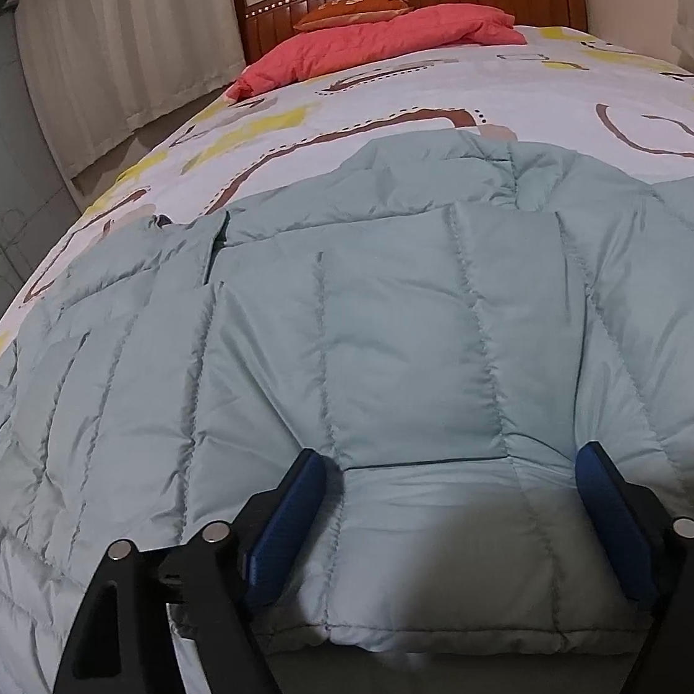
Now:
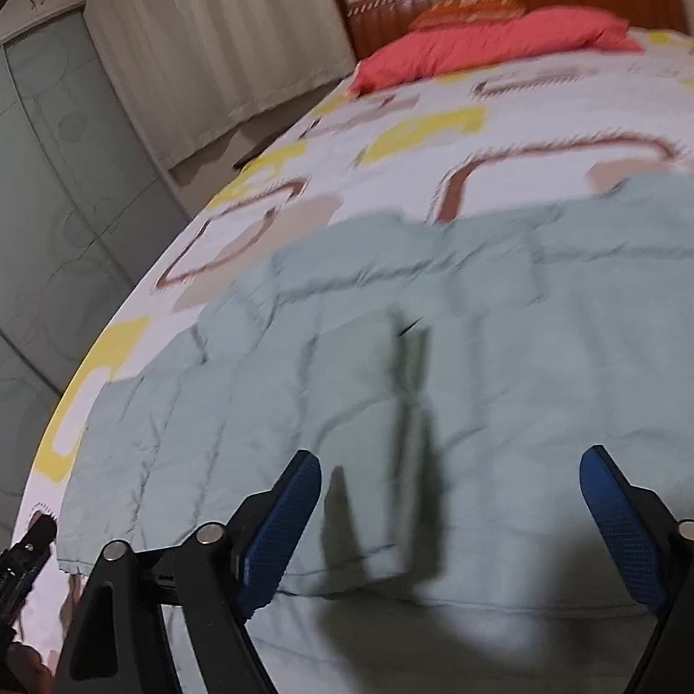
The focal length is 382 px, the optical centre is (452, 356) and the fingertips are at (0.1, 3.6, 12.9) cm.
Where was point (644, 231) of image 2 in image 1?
[343, 197]
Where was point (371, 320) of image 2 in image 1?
[94, 325]
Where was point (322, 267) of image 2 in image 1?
[85, 276]
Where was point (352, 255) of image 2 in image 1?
[108, 259]
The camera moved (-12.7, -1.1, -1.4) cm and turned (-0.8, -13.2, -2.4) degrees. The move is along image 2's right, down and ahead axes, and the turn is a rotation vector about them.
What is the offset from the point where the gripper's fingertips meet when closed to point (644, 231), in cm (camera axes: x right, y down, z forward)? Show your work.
In image 1: (343, 197)
Lens distortion: too large to triangulate
Estimated depth: about 20.1 cm
Right of the camera: about 11.6 cm
Down from the camera: about -7.6 cm
Offset = (right, down, depth) - fingertips = (11.6, -7.6, 20.1) - (0.1, 3.6, 12.9) = (11.5, -11.2, 7.2) cm
Would closing now pinch that exact spot? no
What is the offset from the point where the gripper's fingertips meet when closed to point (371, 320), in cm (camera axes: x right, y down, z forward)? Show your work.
In image 1: (94, 325)
Lens distortion: too large to triangulate
Estimated depth: about 17.7 cm
Right of the camera = (x - centre x) * depth / focal length = (371 - 452) * 17.7 / 382 = -3.8 cm
Down from the camera = (y - centre y) * depth / focal length = (320 - 356) * 17.7 / 382 = -1.7 cm
Offset = (right, down, depth) - fingertips = (-3.8, -1.7, 17.7) - (0.1, 3.6, 12.9) = (-3.9, -5.3, 4.8) cm
Would closing now pinch that exact spot? no
